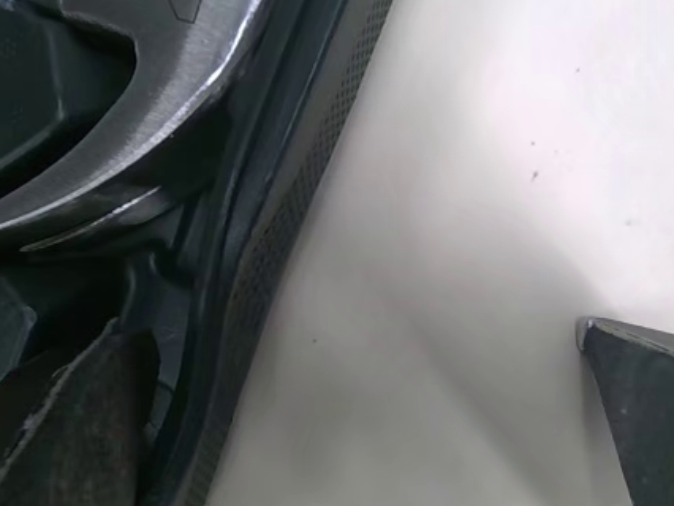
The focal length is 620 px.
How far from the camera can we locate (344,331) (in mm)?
115

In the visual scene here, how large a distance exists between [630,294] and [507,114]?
0.038 m

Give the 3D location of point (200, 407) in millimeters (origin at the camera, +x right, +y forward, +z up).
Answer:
(-22, 96, -24)

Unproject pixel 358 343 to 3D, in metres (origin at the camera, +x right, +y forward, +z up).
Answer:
(0.004, 0.114, -0.017)

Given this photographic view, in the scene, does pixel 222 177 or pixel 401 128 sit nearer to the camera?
pixel 222 177

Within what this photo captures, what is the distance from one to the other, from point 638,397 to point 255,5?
0.072 meters

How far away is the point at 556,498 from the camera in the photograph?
104 millimetres

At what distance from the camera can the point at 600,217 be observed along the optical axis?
10.6 cm

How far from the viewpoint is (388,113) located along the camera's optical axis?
0.380 ft

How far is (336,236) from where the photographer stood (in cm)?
11.7

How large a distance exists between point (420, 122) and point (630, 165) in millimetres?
37

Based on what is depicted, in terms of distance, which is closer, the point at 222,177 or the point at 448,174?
the point at 222,177

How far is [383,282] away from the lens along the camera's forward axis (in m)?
0.114

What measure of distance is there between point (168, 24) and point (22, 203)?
3.1cm

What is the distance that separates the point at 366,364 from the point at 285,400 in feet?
0.057

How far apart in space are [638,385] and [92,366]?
7.0cm

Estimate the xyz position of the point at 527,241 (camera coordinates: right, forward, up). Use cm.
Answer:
(3.3, 10.8, 0.2)

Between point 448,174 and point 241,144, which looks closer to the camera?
point 241,144

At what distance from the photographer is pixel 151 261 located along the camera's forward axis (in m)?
0.102

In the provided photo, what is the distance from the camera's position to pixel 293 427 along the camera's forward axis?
0.382ft

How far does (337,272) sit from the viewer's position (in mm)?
116
